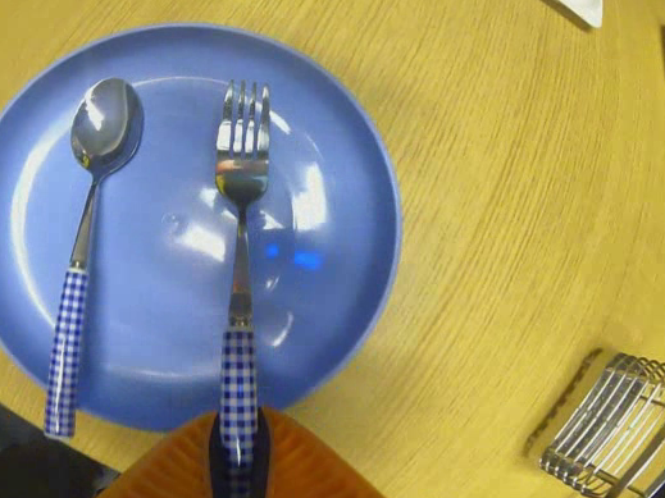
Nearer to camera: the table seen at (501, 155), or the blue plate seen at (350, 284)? Comparing the table seen at (501, 155) with the blue plate seen at (350, 284), the nearer to the camera is the blue plate.
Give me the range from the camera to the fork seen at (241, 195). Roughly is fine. The depth at the fork seen at (241, 195) is 18 centimetres.
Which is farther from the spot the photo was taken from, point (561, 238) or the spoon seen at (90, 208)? Checking point (561, 238) against the spoon seen at (90, 208), the farther from the camera turns out to be point (561, 238).
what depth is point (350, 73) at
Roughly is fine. In this image, the depth of point (350, 73) is roughly 21 centimetres.
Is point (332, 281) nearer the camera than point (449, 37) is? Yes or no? Yes
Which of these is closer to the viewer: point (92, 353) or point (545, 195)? Between point (545, 195) and point (92, 353), the nearer to the camera turns out to be point (92, 353).
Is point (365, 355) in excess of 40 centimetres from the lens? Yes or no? No
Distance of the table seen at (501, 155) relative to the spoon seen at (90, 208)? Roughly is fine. Straight-line distance, the spoon seen at (90, 208) to the table seen at (501, 155): 22 centimetres.
